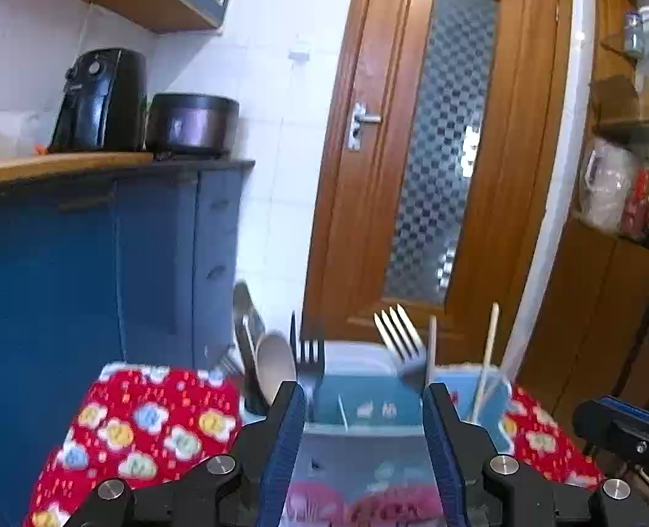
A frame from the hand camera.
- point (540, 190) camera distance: 129 cm
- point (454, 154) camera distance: 132 cm
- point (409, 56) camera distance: 124 cm
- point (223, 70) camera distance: 133 cm
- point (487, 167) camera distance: 131 cm
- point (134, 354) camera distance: 81 cm
